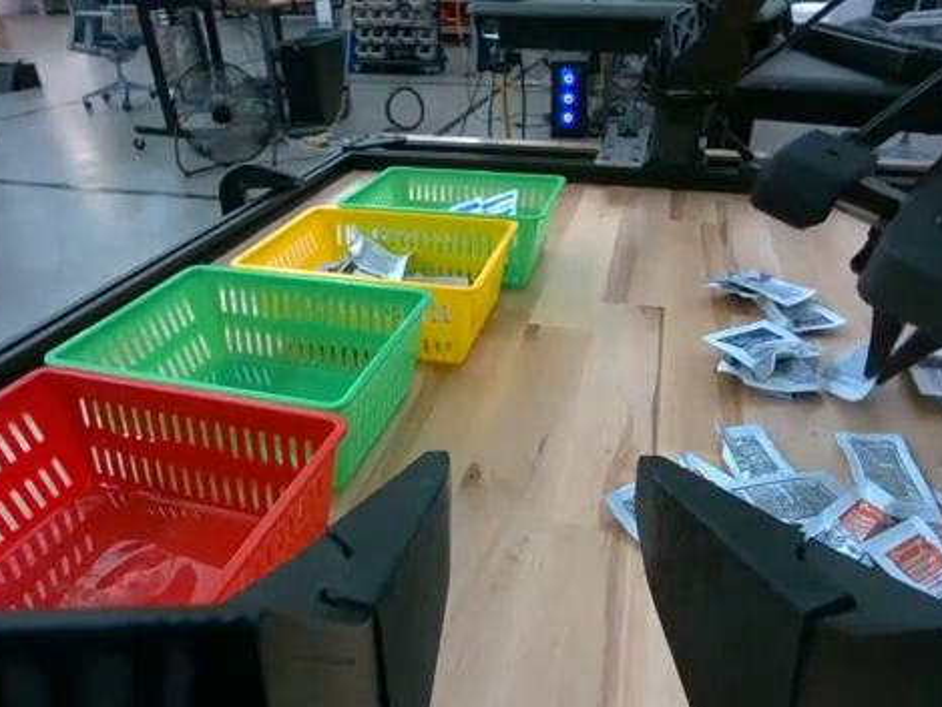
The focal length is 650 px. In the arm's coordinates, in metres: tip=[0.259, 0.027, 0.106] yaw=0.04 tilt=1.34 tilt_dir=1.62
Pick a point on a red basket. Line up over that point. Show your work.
Red basket: at (111, 493)
Where the gripper would land: below the picture
Gap right in the picture ≈ -0.190 m
Gap up in the picture ≈ 0.138 m
Picture right, in the arm's axes = (cos(yaw), sin(yaw)) = (cos(0.04), sin(0.04)) = (0.999, 0.040)
Picture up, in the arm's axes = (-sin(yaw), cos(yaw)) = (-0.040, 0.999)
Move = gap right × picture right + gap up × picture up = -0.190 × (0.999, 0.040) + 0.138 × (-0.040, 0.999) = (-0.195, 0.130) m
New position = tip + move = (0.259, 0.027) + (-0.195, 0.130) = (0.064, 0.157) m
Length of the move = √((-0.195)² + 0.130²) = 0.234 m
Lined up before moving (within 0.02 m)? 0.234 ≥ 0.02, so no
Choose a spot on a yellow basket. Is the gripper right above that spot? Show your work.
Yellow basket: at (458, 244)
Where the gripper would land: below the picture
Gap right in the picture ≈ -0.036 m
Gap up in the picture ≈ 0.358 m
Picture right, in the arm's axes = (cos(yaw), sin(yaw)) = (cos(0.04), sin(0.04)) = (0.999, 0.040)
Picture up, in the arm's axes = (-sin(yaw), cos(yaw)) = (-0.040, 0.999)
Move = gap right × picture right + gap up × picture up = -0.036 × (0.999, 0.040) + 0.358 × (-0.040, 0.999) = (-0.050, 0.356) m
New position = tip + move = (0.259, 0.027) + (-0.050, 0.356) = (0.209, 0.383) m
Length of the move = √((-0.050)² + 0.356²) = 0.359 m
Lined up (within 0.02 m)? 0.359 ≥ 0.02, so no
